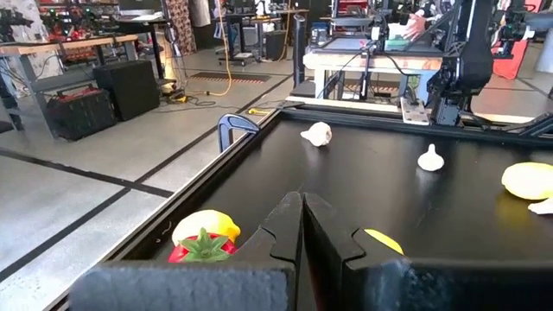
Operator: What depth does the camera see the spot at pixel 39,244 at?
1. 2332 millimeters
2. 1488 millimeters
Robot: 2
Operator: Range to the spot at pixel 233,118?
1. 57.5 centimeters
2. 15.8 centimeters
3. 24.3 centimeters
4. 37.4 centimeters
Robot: 1
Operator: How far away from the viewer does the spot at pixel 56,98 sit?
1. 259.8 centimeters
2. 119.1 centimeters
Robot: 1
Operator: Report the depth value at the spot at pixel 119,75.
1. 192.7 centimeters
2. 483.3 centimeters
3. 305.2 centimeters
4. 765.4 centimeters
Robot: 3
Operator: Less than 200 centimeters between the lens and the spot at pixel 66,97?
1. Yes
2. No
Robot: 2
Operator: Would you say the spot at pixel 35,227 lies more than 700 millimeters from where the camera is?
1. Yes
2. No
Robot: 1
